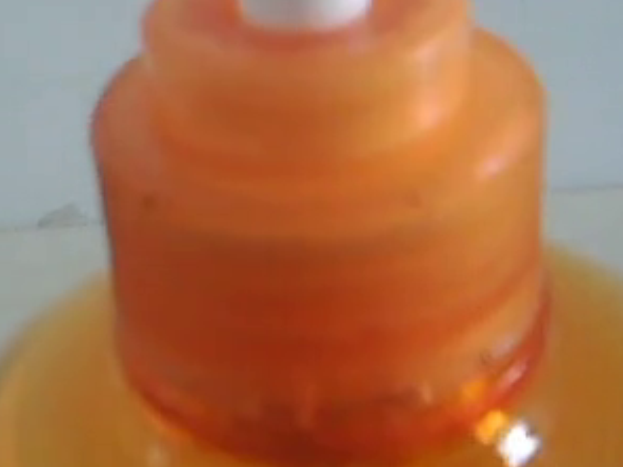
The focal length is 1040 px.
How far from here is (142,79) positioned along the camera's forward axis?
44.4cm

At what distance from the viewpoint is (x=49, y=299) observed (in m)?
0.438

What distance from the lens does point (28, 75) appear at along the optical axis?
0.442 metres

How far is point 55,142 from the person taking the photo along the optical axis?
46.3 cm

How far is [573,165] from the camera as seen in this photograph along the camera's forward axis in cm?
47.5

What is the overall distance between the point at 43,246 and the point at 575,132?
0.244 m

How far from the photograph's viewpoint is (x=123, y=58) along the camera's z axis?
17.27 inches

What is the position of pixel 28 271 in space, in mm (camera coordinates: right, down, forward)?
(-123, 16, 455)

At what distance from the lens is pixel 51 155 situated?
0.467 m

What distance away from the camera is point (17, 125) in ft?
1.499

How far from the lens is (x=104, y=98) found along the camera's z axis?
17.67 inches

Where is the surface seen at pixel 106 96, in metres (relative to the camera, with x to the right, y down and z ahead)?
(-0.089, -0.060, 0.448)

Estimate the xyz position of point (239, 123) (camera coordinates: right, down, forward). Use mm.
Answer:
(-30, -46, 436)
